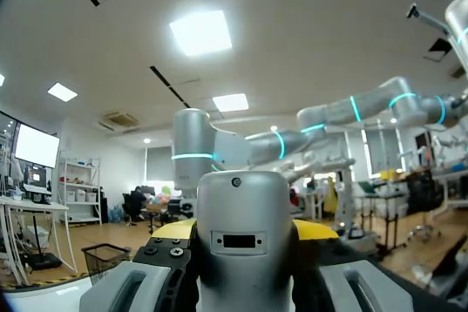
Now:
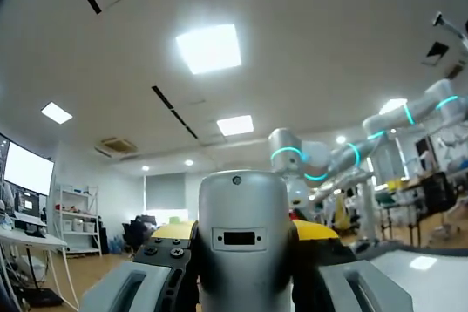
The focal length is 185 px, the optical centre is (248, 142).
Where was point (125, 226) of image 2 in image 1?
[125, 196]
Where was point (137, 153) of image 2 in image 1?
[138, 127]
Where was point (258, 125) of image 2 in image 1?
[253, 104]
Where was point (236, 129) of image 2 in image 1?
[232, 106]
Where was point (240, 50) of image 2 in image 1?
[231, 35]
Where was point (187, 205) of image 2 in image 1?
hidden
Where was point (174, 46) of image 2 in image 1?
[168, 32]
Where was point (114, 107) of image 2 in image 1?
[116, 85]
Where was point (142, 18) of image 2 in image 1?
[138, 8]
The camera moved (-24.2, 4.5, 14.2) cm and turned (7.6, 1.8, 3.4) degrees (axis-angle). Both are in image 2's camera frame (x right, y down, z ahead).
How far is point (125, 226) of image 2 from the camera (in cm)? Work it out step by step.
Same point in image 1: (125, 196)
Lens distortion: too large to triangulate
Depth by eye ≈ 386.5 cm
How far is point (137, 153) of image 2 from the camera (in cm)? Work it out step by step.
Same point in image 1: (138, 127)
Lens distortion: too large to triangulate
Depth by eye ≈ 396.0 cm
